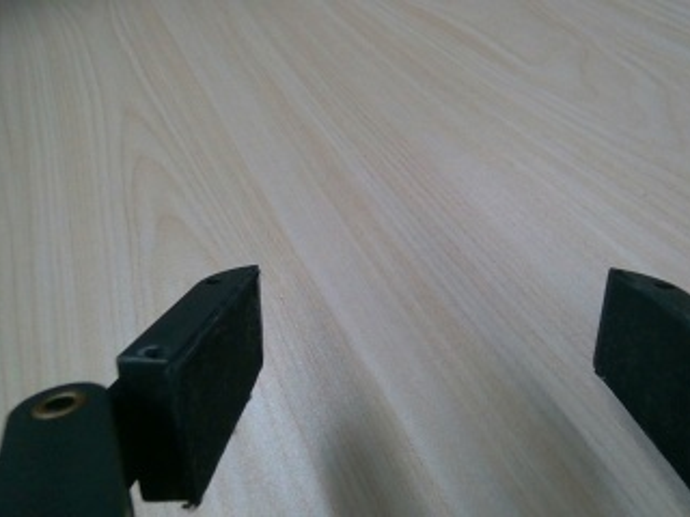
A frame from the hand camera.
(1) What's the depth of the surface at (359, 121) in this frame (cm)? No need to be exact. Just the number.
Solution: 19
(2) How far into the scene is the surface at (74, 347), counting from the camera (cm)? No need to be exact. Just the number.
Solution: 15
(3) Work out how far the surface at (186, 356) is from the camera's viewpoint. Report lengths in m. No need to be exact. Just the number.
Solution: 0.06
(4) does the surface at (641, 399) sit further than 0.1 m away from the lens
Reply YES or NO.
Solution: NO
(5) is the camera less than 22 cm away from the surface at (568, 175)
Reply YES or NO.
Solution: YES
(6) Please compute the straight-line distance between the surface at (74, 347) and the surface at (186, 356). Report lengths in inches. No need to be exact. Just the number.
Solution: 4
